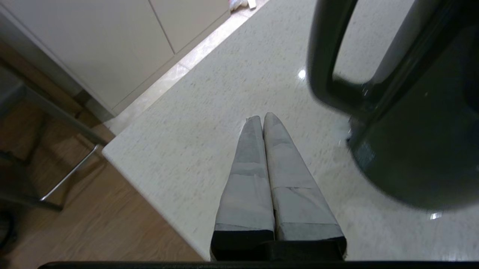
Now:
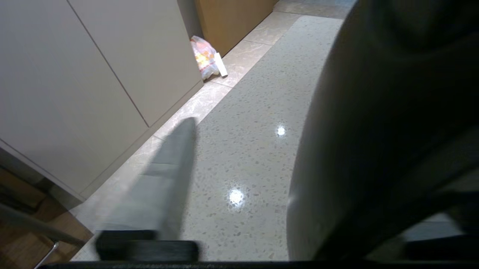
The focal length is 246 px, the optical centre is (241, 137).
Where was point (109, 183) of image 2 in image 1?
[137, 103]
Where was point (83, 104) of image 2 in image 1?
[116, 22]
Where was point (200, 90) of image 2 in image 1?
[227, 22]
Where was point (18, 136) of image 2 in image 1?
[61, 47]
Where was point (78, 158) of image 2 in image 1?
[111, 75]
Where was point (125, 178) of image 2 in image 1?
[152, 100]
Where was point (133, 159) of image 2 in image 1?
[159, 83]
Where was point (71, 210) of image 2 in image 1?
[105, 123]
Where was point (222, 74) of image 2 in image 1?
[250, 6]
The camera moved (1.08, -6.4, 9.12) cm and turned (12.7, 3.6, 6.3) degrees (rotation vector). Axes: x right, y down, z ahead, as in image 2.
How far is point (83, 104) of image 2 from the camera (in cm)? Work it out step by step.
Match in image 1: (116, 22)
Lens distortion: small
With the camera's turn undone = (116, 22) rotated by (-12.7, -3.6, -6.3) degrees = (97, 95)
Parallax in x = 97 − 83 = 14 px
Pixels from centre = 97 − 241 = -144 px
Depth = (focal length × move right − pixels from centre × move ahead) ÷ parallax = (246 × 1.08 − (-144) × 9.12) ÷ 14 = (265.68 − (-1313.28)) ÷ 14 = 1578.96 ÷ 14 = 112.8 cm
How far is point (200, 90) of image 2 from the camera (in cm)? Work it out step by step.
Match in image 1: (227, 22)
Lens distortion: small
With the camera's turn undone = (227, 22) rotated by (-12.7, -3.6, -6.3) degrees = (204, 85)
Parallax in y = 85 − 90 = -5 px, too small to triangulate
Depth ≈ 188.0 cm
